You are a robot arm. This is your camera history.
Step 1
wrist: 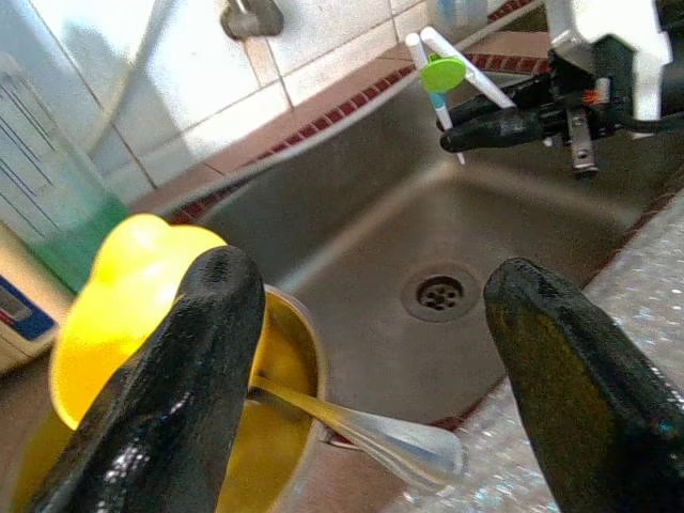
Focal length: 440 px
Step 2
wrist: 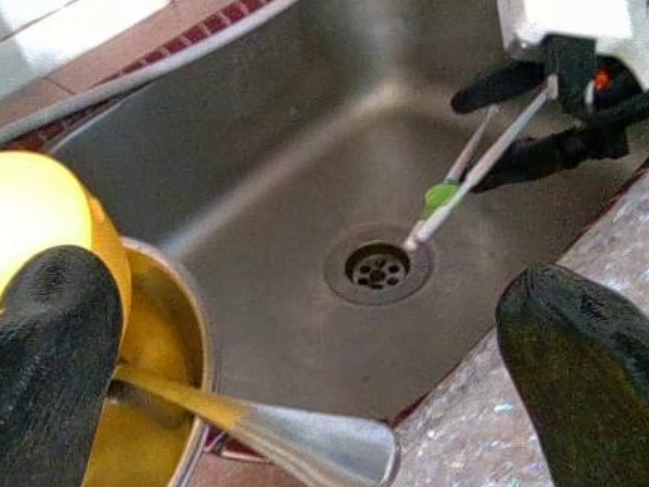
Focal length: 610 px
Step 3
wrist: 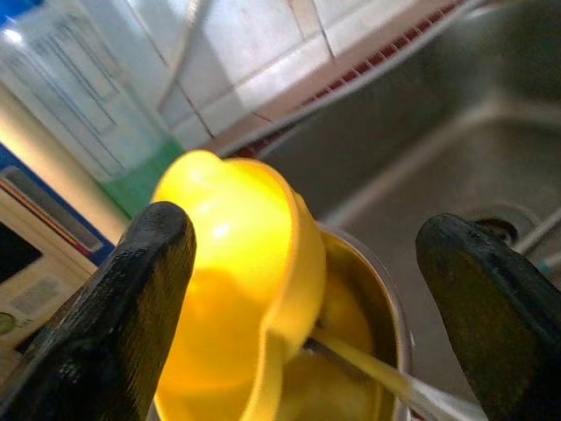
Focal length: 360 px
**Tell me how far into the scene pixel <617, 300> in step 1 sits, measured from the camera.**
19.9 cm

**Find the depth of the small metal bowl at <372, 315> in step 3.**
15.7 cm

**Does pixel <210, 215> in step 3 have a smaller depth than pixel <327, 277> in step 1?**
Yes

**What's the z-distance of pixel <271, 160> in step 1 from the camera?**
45.2 cm

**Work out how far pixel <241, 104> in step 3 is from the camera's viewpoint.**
44.1 cm

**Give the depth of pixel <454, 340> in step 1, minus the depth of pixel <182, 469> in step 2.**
26.5 cm

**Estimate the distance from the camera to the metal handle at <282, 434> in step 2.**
15.0 cm

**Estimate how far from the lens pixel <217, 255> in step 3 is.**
20.7 cm

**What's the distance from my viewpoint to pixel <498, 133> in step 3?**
46.3 cm

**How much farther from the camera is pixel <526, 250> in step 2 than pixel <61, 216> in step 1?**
21.1 cm

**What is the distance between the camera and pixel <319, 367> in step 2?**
42.7 cm

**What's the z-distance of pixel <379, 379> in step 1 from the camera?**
41.8 cm

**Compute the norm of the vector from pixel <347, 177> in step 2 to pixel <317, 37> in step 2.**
12.5 cm

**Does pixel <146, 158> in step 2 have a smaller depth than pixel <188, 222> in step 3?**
No

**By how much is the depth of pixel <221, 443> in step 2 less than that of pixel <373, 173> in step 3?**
25.2 cm

